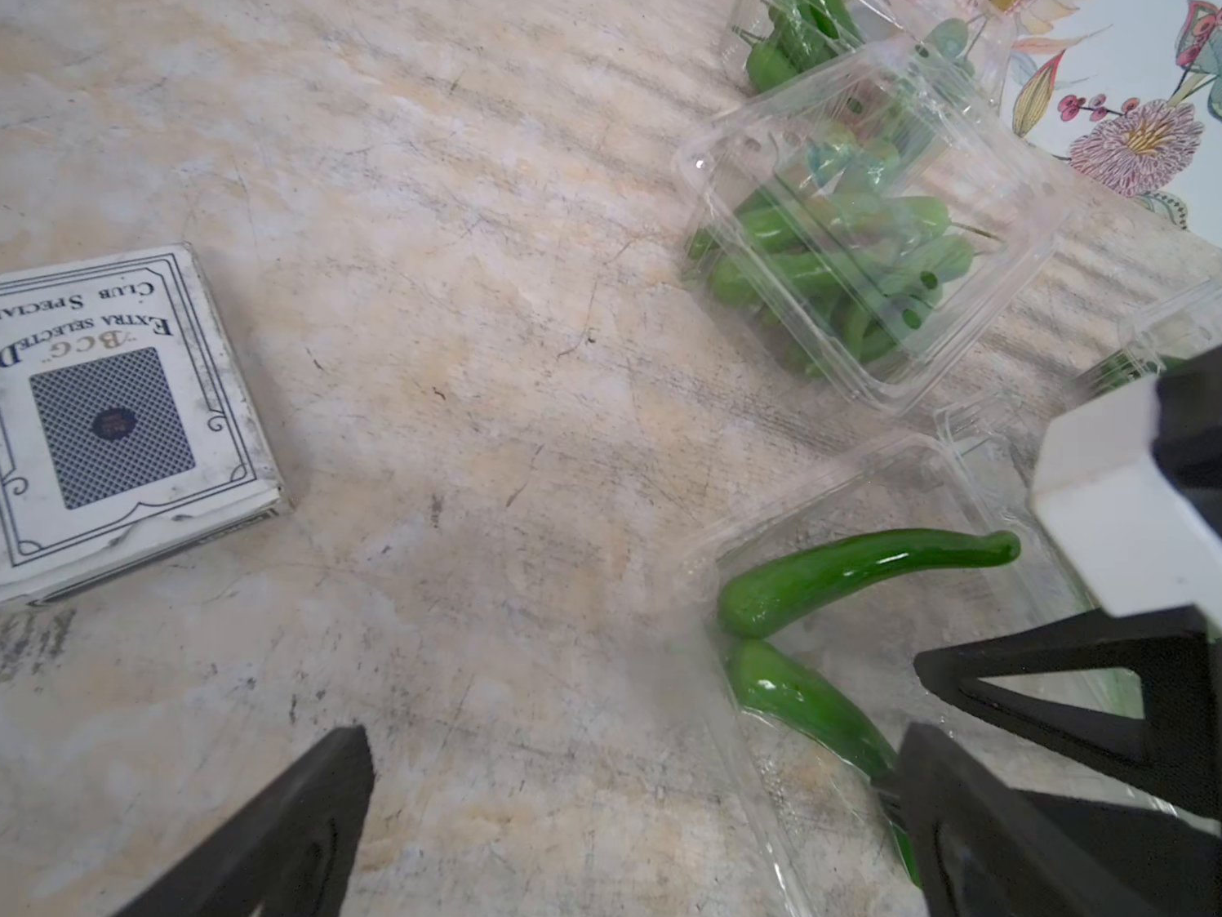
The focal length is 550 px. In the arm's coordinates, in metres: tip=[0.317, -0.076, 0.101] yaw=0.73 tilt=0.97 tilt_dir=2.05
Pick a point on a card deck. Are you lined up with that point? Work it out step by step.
Card deck: pixel (100, 422)
Where the gripper would land if lowered vertically: (542, 750)
Offset right in the image ≈ -0.131 m
Offset up in the image ≈ 0.077 m
Image right, in the arm's axes = (cos(yaw), sin(yaw)) = (cos(0.73), sin(0.73)) = (0.745, 0.667)
Image up, in the arm's axes = (-sin(yaw), cos(yaw)) = (-0.667, 0.745)
Move = offset right × image right + offset up × image up = -0.131 × (0.745, 0.667) + 0.077 × (-0.667, 0.745) = (-0.149, -0.030) m
Target = tip + move = (0.317, -0.076) + (-0.149, -0.030) = (0.168, -0.106) m
Length of the move = √((-0.149)² + (-0.030)²) = 0.152 m
Lined up (within 0.02 m)? 0.152 ≥ 0.02, so no
